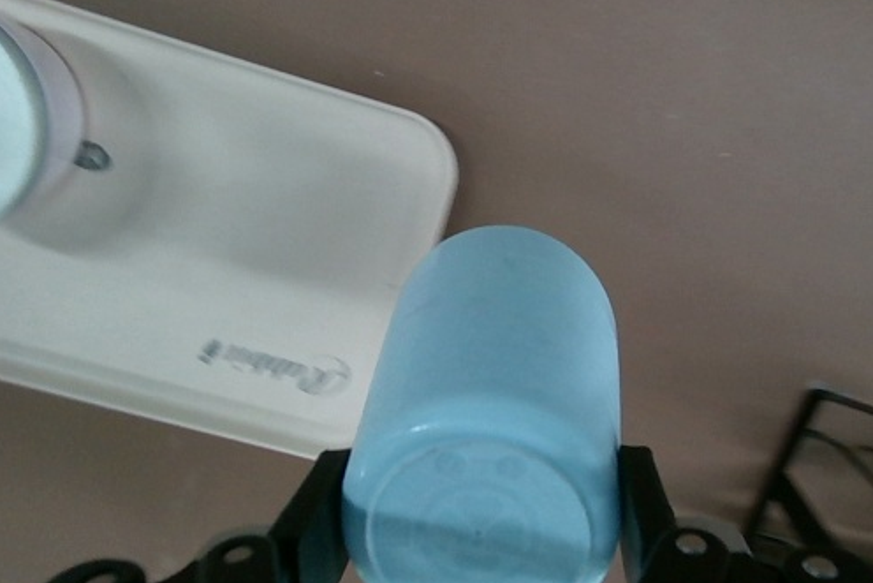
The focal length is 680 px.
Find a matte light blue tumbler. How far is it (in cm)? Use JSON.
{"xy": [483, 476], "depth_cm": 12.7}
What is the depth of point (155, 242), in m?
0.388
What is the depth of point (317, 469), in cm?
14.6
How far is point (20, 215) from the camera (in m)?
0.382
